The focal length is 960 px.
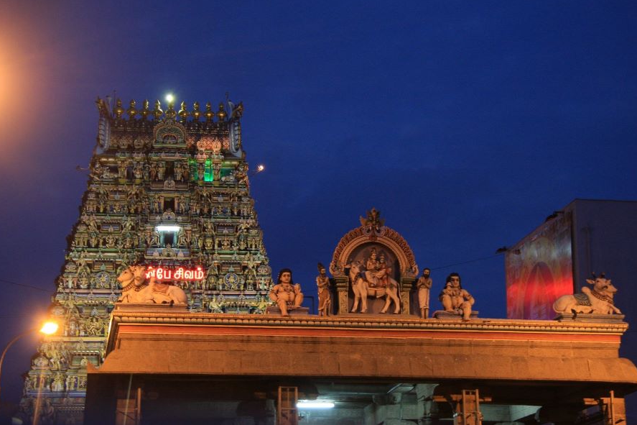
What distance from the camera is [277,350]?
113ft

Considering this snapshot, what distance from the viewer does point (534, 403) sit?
38133 millimetres

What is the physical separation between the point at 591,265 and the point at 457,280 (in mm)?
21633

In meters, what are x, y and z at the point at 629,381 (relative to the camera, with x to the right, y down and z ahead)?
(11.32, 6.14, 34.91)

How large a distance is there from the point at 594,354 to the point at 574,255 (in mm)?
20481

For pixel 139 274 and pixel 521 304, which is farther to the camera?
pixel 521 304

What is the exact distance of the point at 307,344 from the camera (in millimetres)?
34695

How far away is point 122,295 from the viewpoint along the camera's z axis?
3426 centimetres

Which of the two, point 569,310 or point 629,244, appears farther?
point 629,244

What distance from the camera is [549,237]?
59.7 metres

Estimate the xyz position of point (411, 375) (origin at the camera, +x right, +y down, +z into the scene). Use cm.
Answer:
(333, 587, 3451)

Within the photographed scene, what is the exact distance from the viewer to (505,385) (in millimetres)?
36038

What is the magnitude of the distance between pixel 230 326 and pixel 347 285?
4828 millimetres

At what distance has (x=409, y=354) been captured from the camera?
35069mm

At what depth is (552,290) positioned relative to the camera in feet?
194

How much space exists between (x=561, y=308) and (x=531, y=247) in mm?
27404

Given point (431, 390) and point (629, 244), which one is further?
point (629, 244)

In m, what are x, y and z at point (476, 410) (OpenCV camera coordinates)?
(5.76, 7.20, 34.95)

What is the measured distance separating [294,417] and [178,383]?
4551 mm

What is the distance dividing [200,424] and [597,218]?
28.2m

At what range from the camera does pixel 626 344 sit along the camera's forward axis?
5460 centimetres
